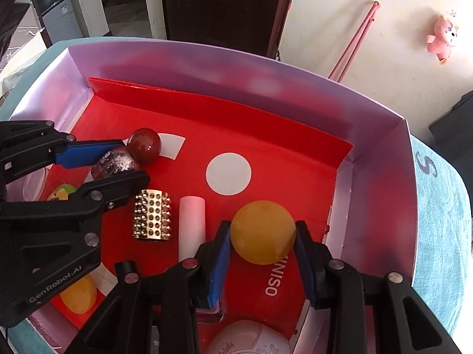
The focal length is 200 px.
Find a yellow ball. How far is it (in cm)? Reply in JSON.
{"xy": [262, 232], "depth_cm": 10.8}
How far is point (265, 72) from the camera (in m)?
0.106
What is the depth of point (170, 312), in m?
0.048
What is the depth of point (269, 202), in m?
0.117
